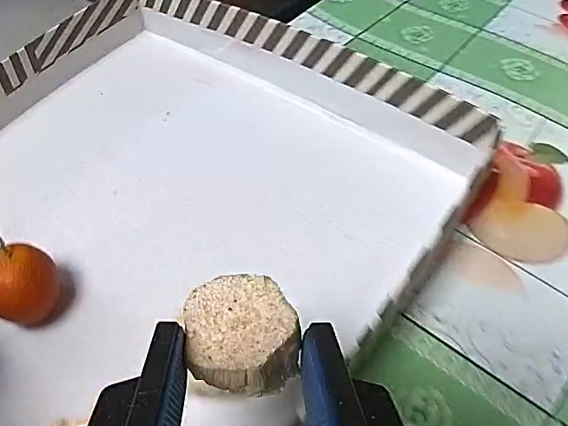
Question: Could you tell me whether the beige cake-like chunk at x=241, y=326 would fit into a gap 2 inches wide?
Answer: Yep.

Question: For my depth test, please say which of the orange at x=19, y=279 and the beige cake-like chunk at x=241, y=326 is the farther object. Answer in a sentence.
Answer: Of the orange at x=19, y=279 and the beige cake-like chunk at x=241, y=326, the one with the larger depth is the orange.

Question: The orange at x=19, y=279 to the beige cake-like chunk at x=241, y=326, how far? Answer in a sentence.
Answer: The distance of the orange at x=19, y=279 from the beige cake-like chunk at x=241, y=326 is about 0.104 metres.

